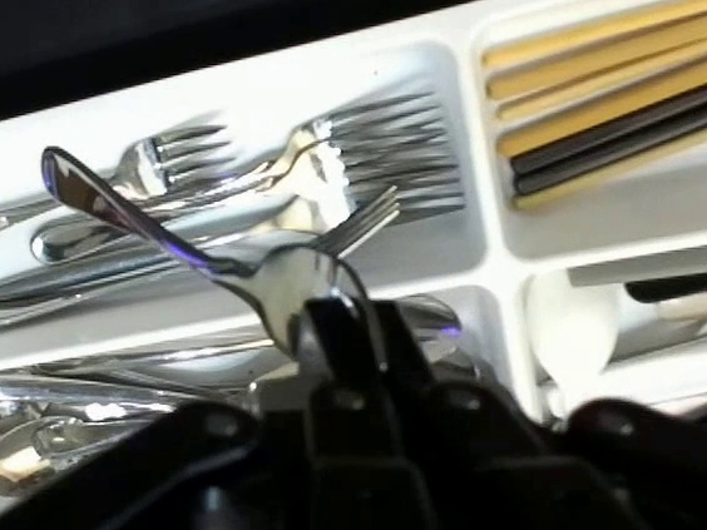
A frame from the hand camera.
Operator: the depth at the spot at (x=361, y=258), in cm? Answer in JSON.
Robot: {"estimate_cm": 37.7}
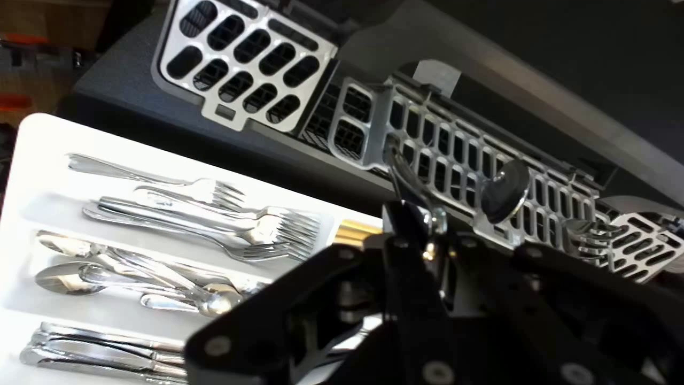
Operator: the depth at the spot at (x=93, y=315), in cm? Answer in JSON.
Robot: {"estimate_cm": 38.6}
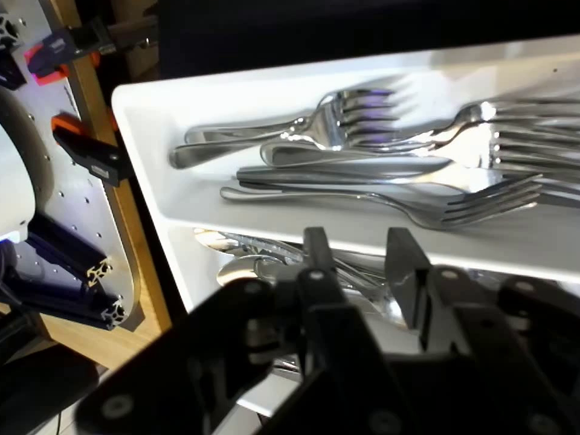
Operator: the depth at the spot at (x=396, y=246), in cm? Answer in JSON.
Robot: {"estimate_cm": 16.3}
